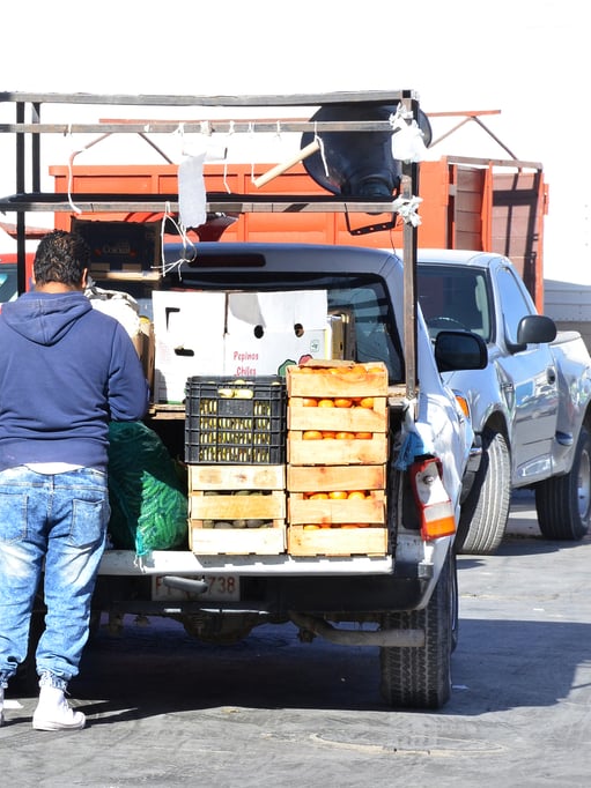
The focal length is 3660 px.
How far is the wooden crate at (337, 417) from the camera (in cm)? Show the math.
Opposite edges: (287, 415), (387, 415)
Real size: about 37.7 cm
Size in pixels = 387 - 287 = 100 px
Distance from the camera = focal length * real size / size in pixels = 3660 * 37.7 / 100 = 1379.8 cm
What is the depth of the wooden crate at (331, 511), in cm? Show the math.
Opposite edges: (287, 508), (386, 508)
Real size: about 37.2 cm
Size in pixels = 386 - 287 = 99 px
Distance from the camera = focal length * real size / size in pixels = 3660 * 37.2 / 99 = 1375.3 cm
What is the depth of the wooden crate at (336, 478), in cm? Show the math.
Opposite edges: (286, 480), (386, 478)
Real size: about 37.4 cm
Size in pixels = sqrt((386 - 286)^2 + (480 - 478)^2) = 100 px
Distance from the camera = focal length * real size / size in pixels = 3660 * 37.4 / 100 = 1368.8 cm
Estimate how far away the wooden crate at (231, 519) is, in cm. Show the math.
Opposite edges: (188, 524), (285, 524)
Real size: about 36.5 cm
Size in pixels = 285 - 188 = 97 px
Distance from the camera = focal length * real size / size in pixels = 3660 * 36.5 / 97 = 1377.2 cm
